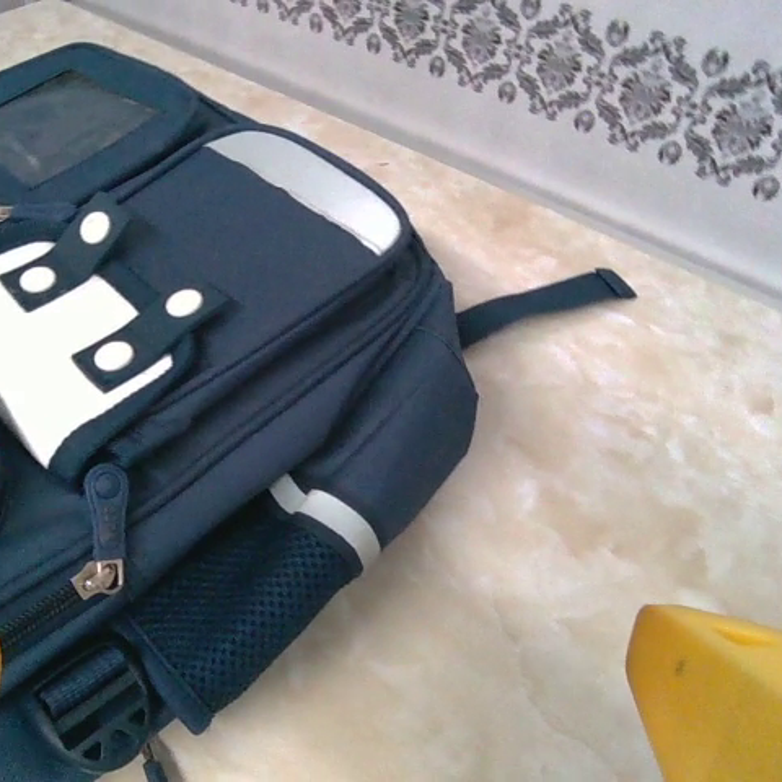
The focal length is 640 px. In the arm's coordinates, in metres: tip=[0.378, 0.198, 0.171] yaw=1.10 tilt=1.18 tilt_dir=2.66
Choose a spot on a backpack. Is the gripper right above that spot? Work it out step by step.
Backpack: at (279, 212)
Going straight down, the gripper lands: below the picture
Error right in the picture ≈ -0.012 m
Error up in the picture ≈ 0.218 m
Picture right, in the arm's axes = (cos(yaw), sin(yaw)) = (cos(1.10), sin(1.10)) = (0.454, 0.891)
Picture up, in the arm's axes = (-sin(yaw), cos(yaw)) = (-0.891, 0.454)
Move = error right * picture right + error up * picture up = -0.012 * (0.454, 0.891) + 0.218 * (-0.891, 0.454) = (-0.200, 0.088) m
Target = tip + move = (0.378, 0.198) + (-0.200, 0.088) = (0.178, 0.286) m
Distance to move = sqrt((-0.200)^2 + 0.088^2) = 0.219 m
Lined up (within 0.02 m)? 0.219 >= 0.02, so no
